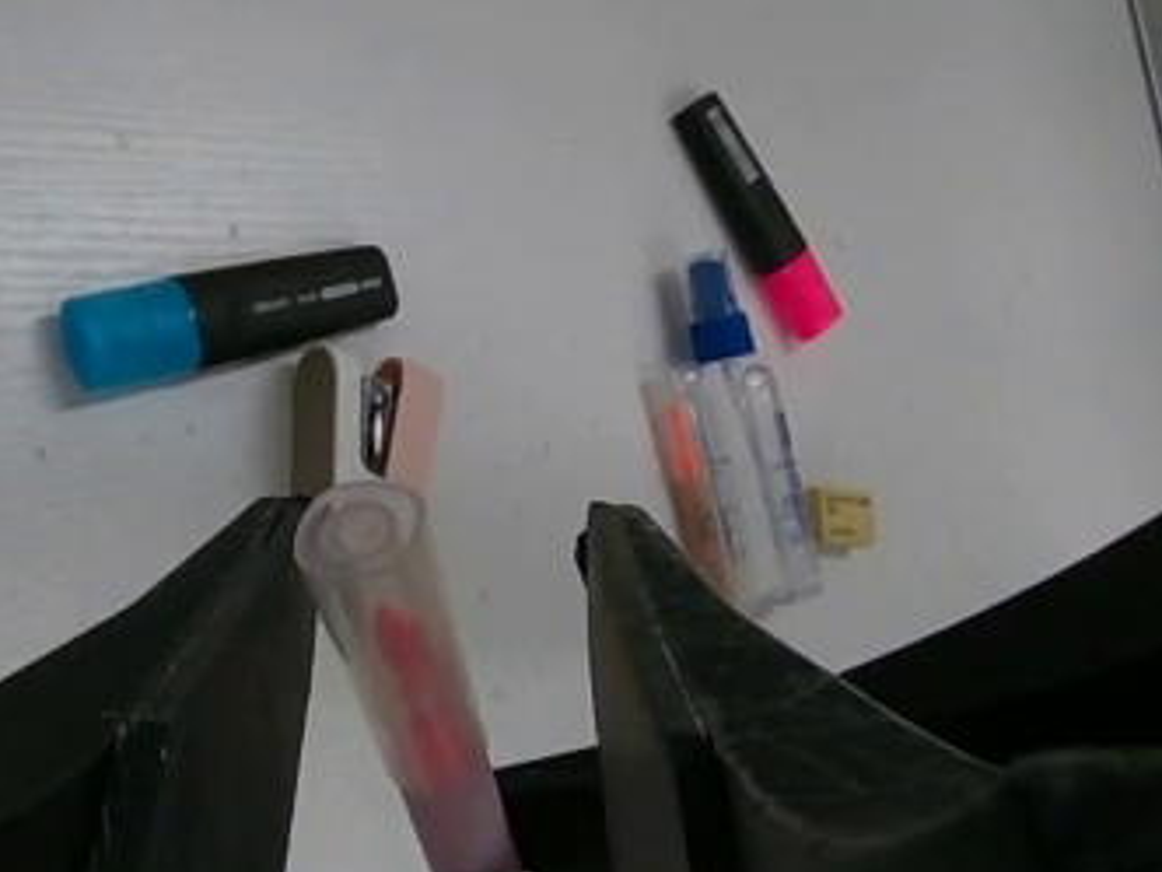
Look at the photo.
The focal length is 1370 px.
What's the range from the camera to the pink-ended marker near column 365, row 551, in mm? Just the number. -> 139
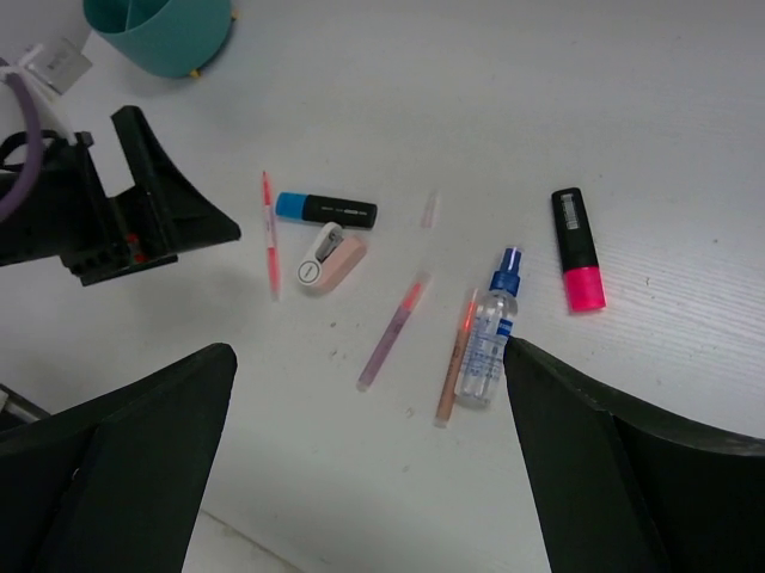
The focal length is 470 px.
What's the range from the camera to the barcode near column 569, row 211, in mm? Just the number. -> 390
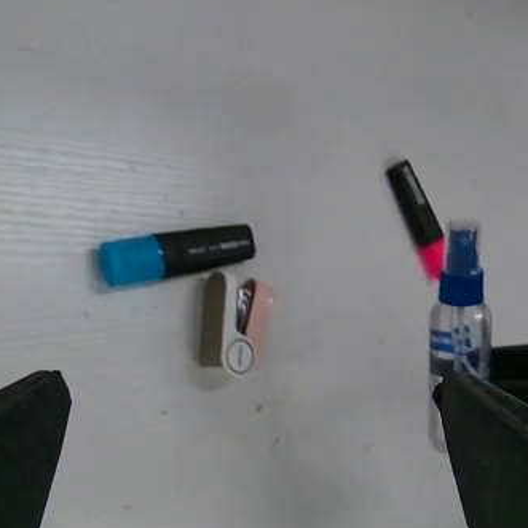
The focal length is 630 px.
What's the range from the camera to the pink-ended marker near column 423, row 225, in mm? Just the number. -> 518
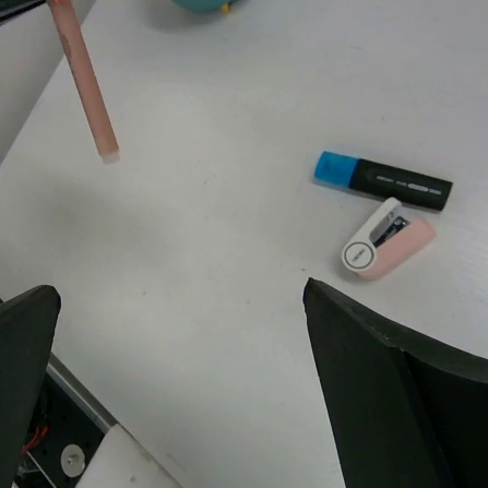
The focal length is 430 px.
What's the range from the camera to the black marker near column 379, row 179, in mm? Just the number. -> 344
